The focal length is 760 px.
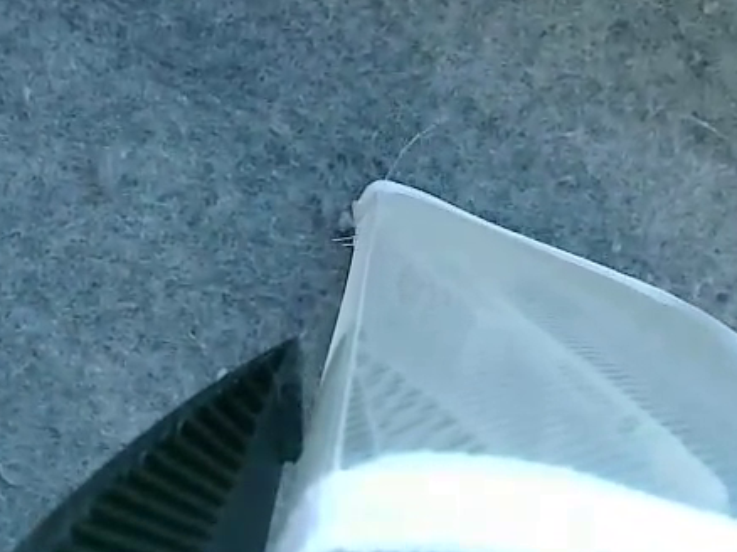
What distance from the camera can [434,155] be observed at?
0.275 m

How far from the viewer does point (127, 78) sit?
264 mm

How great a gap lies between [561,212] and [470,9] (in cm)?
8.1

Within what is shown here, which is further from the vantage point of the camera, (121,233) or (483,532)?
(121,233)

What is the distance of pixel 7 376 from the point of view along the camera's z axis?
0.867 ft

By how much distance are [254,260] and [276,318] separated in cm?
2.3

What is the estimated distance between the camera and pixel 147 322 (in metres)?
0.268

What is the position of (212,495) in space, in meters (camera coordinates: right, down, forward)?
(-0.021, 0.029, 0.101)

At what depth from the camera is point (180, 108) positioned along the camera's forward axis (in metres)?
0.267

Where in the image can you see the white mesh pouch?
[542,354]

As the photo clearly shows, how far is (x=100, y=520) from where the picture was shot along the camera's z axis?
0.299 feet

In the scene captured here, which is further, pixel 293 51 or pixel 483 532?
pixel 293 51

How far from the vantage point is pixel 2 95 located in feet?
0.857

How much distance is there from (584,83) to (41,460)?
23.7cm

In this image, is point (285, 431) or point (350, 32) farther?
point (350, 32)

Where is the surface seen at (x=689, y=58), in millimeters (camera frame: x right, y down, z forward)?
(116, -79, 282)

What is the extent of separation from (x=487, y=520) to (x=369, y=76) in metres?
0.204

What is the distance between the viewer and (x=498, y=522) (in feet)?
0.316
